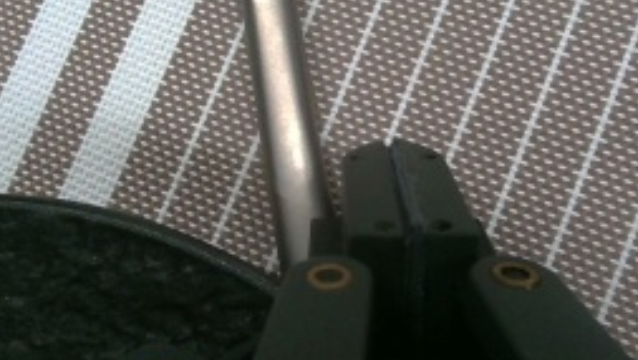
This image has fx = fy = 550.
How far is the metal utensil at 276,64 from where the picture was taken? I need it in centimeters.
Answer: roughly 11.2 centimeters
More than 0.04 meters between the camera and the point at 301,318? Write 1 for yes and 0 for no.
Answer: 1
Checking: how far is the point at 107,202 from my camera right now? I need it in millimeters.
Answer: roughly 118 millimeters
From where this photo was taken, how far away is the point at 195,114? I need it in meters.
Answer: roughly 0.117 meters
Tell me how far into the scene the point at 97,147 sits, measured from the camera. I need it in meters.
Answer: roughly 0.119 meters
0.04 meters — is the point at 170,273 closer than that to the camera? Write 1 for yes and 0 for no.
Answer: 0
